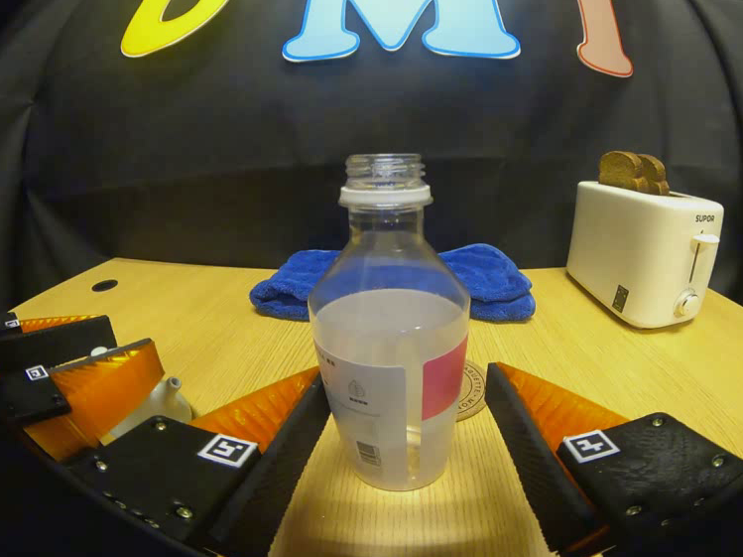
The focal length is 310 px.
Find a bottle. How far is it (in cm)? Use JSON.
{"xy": [388, 302], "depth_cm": 9.2}
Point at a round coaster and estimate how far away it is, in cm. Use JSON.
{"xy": [471, 403], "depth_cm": 18.9}
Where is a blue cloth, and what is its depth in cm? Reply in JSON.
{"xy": [498, 287], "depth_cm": 32.6}
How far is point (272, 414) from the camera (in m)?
0.090
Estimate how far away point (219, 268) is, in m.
0.461
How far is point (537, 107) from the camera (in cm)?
39.8
